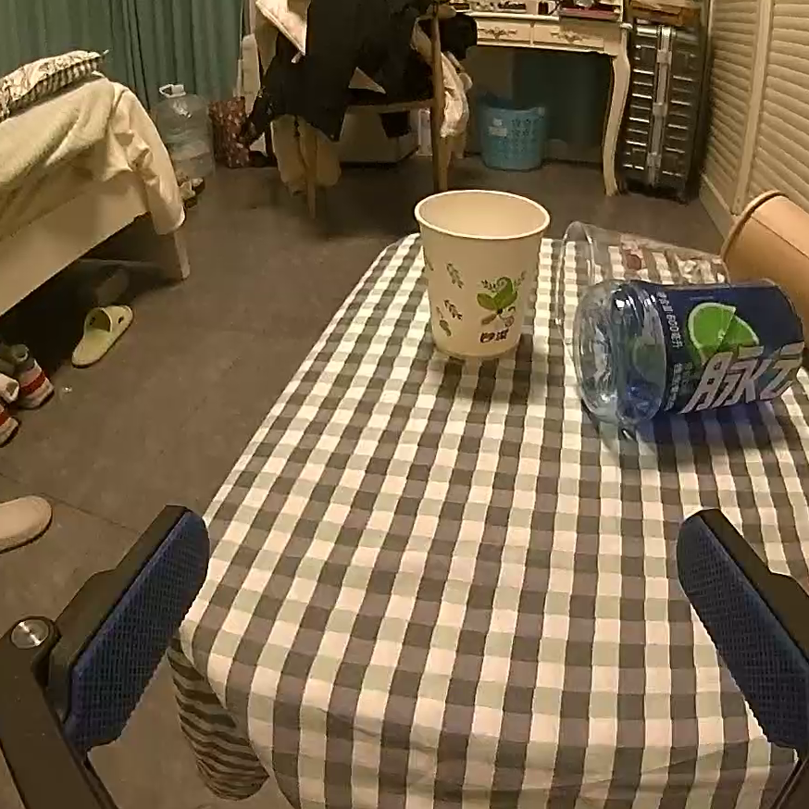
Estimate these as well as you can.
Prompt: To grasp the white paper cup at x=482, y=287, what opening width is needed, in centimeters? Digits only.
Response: 5.7

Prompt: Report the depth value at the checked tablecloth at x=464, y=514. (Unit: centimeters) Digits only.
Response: 22.5

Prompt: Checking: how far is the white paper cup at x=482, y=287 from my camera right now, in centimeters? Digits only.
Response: 28.6

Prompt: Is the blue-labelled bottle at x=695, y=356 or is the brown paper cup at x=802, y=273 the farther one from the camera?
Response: brown paper cup

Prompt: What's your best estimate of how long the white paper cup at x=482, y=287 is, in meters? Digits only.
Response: 0.098

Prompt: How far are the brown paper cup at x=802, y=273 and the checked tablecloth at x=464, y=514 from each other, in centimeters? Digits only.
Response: 24.9

